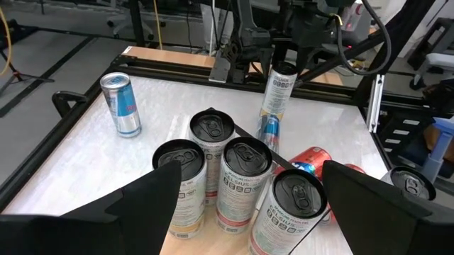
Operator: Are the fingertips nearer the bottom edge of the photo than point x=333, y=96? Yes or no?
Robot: Yes.
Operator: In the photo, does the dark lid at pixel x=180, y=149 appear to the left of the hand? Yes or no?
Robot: Yes
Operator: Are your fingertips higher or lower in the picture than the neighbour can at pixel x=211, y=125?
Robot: The fingertips are lower in the picture.
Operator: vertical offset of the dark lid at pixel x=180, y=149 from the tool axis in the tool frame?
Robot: The gripper's vertical error to the dark lid at pixel x=180, y=149, expressed in its own frame, is 4.8 centimeters down.
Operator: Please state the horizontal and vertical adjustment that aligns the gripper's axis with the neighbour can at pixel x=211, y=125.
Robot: In the gripper's own frame, pointing the fingers straight at the neighbour can at pixel x=211, y=125 calls for a shift of 3.1 centimeters left and 3.3 centimeters down.
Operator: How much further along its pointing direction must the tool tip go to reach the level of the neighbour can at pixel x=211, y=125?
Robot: In the pointing direction, the distance still to close between the jaws and the neighbour can at pixel x=211, y=125 is 16.4 centimeters.
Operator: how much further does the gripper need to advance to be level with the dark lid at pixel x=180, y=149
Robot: Moving straight along its axis, the tool tip reaches the level of the dark lid at pixel x=180, y=149 after 12.5 centimeters.
